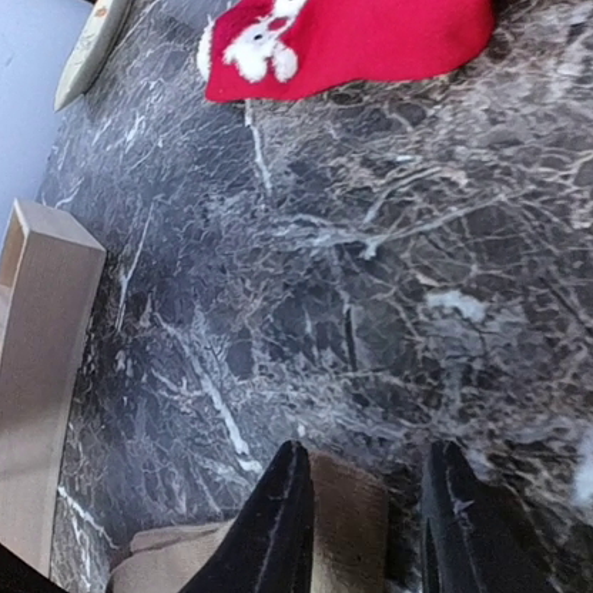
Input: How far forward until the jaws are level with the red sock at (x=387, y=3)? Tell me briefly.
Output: Approx. 0.092 m.
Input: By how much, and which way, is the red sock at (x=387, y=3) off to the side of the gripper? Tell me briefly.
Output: 0.004 m to the right.
